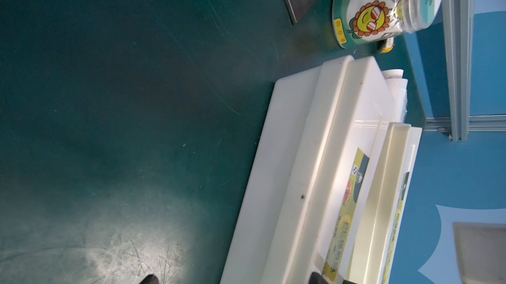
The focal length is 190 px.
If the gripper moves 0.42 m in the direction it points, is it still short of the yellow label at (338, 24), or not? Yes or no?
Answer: No
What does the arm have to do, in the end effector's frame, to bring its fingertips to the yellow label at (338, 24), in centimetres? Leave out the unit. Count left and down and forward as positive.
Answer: -13.1, -13.2, 22.3
